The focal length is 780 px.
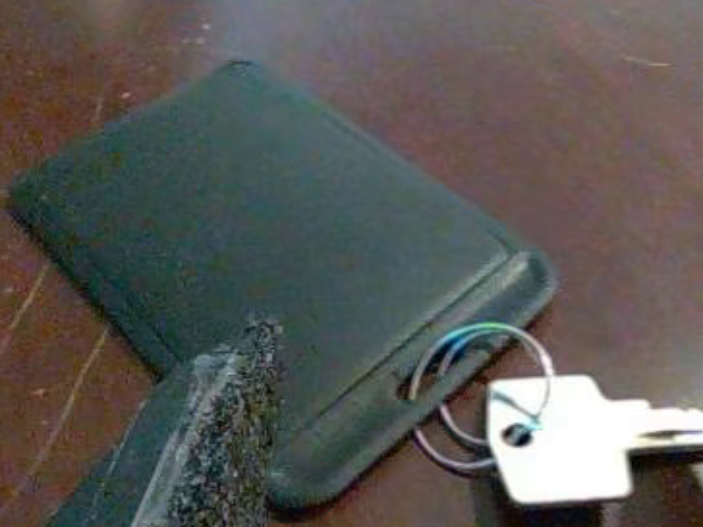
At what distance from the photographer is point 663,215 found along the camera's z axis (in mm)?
147

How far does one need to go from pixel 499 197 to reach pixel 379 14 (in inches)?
2.80

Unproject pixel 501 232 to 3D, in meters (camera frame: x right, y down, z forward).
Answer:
(0.028, -0.006, 0.145)

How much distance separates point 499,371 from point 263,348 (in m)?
0.047

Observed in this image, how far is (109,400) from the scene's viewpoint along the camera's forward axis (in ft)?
0.448

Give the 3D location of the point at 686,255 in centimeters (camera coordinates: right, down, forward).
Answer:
(6.2, -0.2, 14.0)

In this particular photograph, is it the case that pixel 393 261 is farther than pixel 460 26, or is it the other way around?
pixel 460 26

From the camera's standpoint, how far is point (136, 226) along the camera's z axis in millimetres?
159

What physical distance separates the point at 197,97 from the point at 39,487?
0.307 feet

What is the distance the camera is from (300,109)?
0.588 feet

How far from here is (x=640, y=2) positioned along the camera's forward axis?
0.636ft

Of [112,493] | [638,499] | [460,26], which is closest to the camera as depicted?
[112,493]

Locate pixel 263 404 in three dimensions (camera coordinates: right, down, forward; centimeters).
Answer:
(-1.1, 1.7, 9.9)

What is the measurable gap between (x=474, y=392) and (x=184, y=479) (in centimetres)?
6.4

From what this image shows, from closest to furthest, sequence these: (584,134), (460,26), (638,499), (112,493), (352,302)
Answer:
(112,493) < (638,499) < (352,302) < (584,134) < (460,26)

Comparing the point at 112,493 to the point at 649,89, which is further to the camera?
the point at 649,89

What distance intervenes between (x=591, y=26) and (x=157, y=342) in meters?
0.128

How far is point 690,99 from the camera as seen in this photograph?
16.8 cm

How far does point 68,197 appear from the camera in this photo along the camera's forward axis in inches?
6.59

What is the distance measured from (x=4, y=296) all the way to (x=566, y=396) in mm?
105

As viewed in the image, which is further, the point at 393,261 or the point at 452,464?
the point at 393,261

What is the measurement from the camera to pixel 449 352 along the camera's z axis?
13.1cm

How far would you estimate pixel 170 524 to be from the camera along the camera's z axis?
0.237ft
